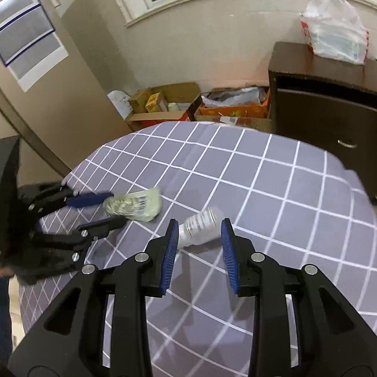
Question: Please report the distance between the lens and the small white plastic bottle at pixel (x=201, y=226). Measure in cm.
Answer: 13 cm

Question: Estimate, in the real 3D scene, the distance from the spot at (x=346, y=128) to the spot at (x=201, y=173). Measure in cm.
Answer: 53 cm

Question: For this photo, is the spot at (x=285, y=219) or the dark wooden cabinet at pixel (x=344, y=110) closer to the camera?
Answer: the spot at (x=285, y=219)

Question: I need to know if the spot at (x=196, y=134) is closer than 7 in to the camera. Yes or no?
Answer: no

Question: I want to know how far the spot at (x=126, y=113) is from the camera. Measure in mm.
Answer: 1138 mm

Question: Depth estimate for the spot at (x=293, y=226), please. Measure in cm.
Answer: 13 cm

